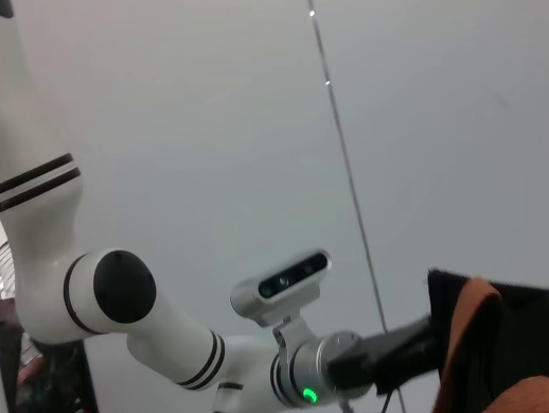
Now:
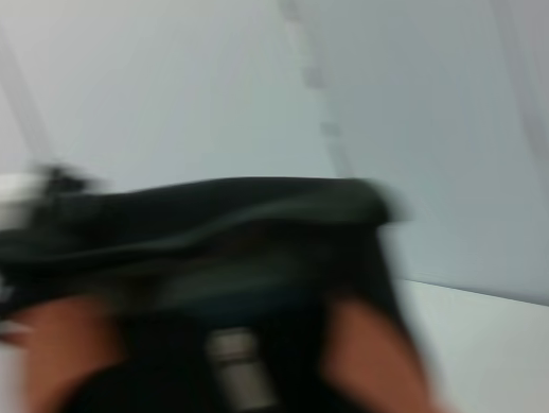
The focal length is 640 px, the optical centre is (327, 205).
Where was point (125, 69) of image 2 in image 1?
[423, 128]
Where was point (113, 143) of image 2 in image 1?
[406, 197]
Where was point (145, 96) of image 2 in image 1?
[439, 153]
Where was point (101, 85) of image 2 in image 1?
[400, 143]
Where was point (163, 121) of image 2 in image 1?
[453, 178]
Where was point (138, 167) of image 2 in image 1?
[425, 220]
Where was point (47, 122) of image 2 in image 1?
[351, 175]
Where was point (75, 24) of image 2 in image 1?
[383, 88]
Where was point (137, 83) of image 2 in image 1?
[432, 141]
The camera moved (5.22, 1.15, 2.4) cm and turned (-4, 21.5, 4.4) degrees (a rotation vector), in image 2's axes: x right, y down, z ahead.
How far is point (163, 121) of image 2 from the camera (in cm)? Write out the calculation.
Match in image 1: (453, 178)
Lens distortion: small
Without the rotation = (453, 178) rotated by (4, -21.5, -4.4) degrees = (206, 132)
Shift in x = 206 - 163 = 43 px
Pixels from centre = 206 - 327 = -121 px
Depth = (focal length * move right - pixels from centre * move ahead) / shift = (640 * 5.22 - (-121) * 2.4) / 43 = (3340.8 - (-290.4)) / 43 = 3631.2 / 43 = 84.4 cm
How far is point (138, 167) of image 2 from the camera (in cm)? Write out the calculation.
Match in image 1: (425, 220)
Lens distortion: small
Without the rotation = (425, 220) rotated by (4, -21.5, -4.4) degrees = (181, 176)
Shift in x = 181 - 138 = 43 px
Pixels from centre = 181 - 327 = -146 px
Depth = (focal length * move right - pixels from centre * move ahead) / shift = (640 * 5.22 - (-146) * 2.4) / 43 = (3340.8 - (-350.4)) / 43 = 3691.2 / 43 = 85.8 cm
